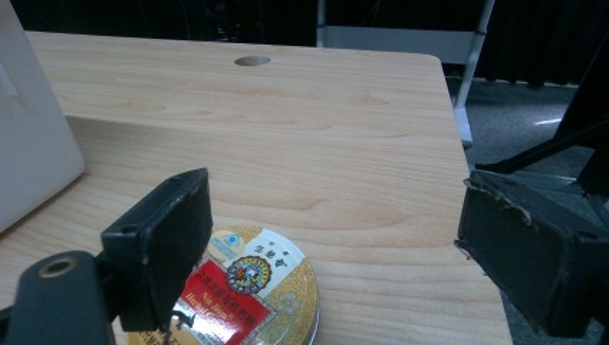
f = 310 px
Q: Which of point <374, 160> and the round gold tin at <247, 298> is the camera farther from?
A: Point <374, 160>.
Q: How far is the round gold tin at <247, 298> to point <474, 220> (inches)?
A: 3.3 inches.
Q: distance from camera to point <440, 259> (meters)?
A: 0.159 meters.
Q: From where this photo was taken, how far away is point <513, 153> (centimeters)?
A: 133.4 centimeters.
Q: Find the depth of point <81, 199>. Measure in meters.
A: 0.202 meters.
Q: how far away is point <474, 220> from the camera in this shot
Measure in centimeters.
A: 8.8 centimeters.
